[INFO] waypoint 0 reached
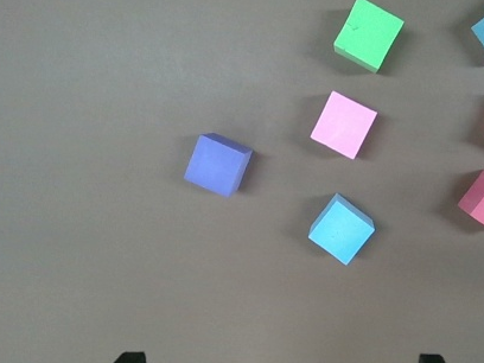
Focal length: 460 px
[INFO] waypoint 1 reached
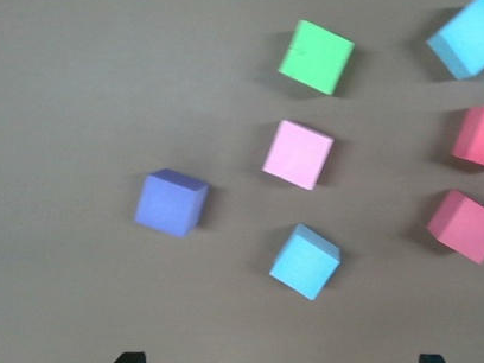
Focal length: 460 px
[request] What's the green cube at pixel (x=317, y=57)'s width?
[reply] 2.5 inches
